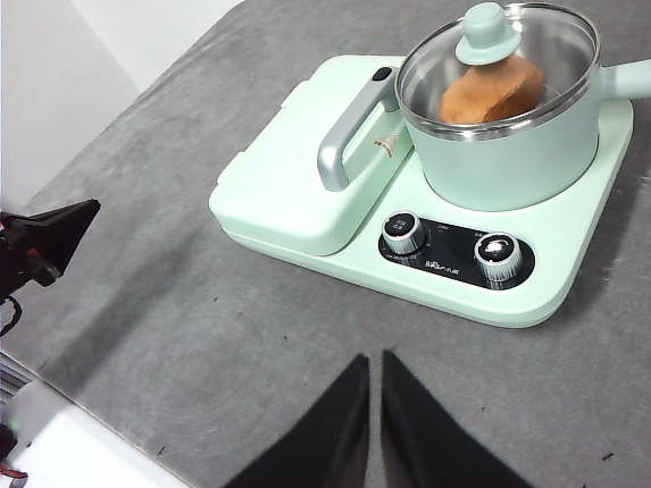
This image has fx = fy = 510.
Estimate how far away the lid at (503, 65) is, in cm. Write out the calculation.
Actual size ≈ 15.4 cm
Opposite edges: (399, 101), (596, 35)
Size in the image = √((596 − 399)² + (101 − 35)²) = 208 px
Distance from the camera = focal length × actual size ÷ size in the image = 510 × 15.4 ÷ 208 = 37.8 cm
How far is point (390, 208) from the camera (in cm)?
46.8
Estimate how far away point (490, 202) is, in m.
0.419
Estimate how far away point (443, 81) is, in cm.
42.8
